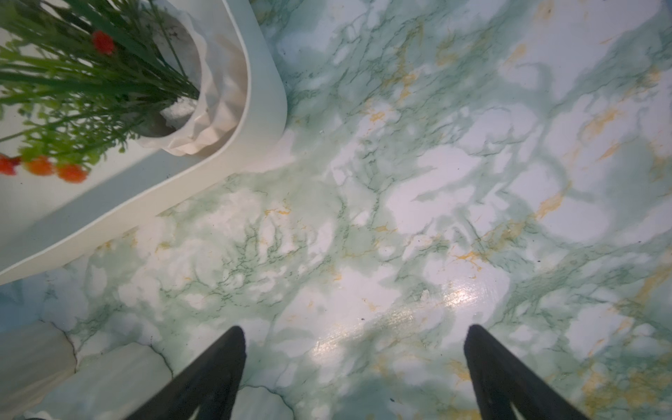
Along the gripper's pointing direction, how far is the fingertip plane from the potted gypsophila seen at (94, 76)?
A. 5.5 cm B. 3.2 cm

A

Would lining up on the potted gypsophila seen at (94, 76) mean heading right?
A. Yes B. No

B

